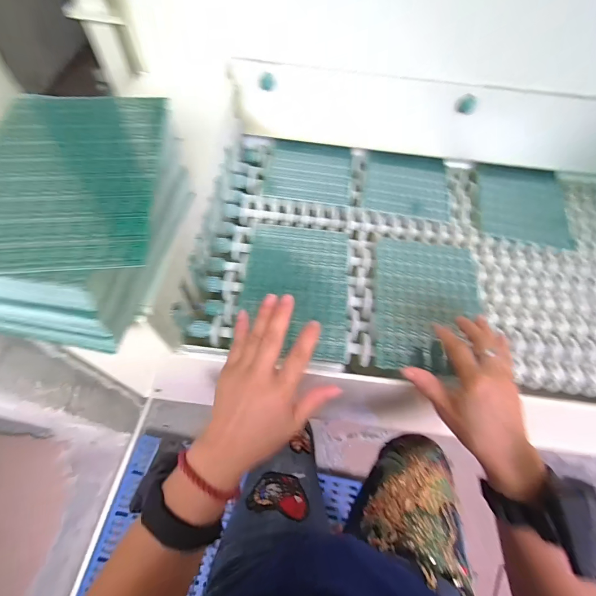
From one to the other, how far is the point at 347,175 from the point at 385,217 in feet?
0.352

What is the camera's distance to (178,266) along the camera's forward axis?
0.383 m

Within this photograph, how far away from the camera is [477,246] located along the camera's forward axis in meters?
0.511

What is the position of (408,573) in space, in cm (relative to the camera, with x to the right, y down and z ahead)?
(13.8, 34.6, 41.3)

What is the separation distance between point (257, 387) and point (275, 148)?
46.5 centimetres

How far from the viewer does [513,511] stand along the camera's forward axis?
0.299 m

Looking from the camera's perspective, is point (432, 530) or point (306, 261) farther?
point (432, 530)

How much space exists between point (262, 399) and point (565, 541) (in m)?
0.269

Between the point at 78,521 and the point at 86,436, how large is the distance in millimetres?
263

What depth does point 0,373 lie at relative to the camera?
2.066 ft

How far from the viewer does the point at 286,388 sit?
29.0 cm

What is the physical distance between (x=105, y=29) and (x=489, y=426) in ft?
2.465

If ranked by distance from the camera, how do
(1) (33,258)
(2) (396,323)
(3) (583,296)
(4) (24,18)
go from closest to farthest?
(1) (33,258)
(2) (396,323)
(3) (583,296)
(4) (24,18)

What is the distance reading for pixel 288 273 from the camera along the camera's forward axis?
0.453m

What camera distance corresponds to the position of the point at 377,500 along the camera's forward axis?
1.912ft

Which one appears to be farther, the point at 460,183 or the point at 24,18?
the point at 24,18

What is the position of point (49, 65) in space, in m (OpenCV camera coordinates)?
(-1.398, -1.309, 1.855)

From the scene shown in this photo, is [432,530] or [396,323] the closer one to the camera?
[396,323]

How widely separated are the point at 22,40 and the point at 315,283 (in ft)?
7.681

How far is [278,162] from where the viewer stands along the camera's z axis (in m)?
0.567

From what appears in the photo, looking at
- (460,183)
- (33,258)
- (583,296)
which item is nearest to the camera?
(33,258)

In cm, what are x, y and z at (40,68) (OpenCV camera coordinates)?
(-143.4, -128.0, 183.2)

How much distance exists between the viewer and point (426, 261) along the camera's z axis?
18.72 inches
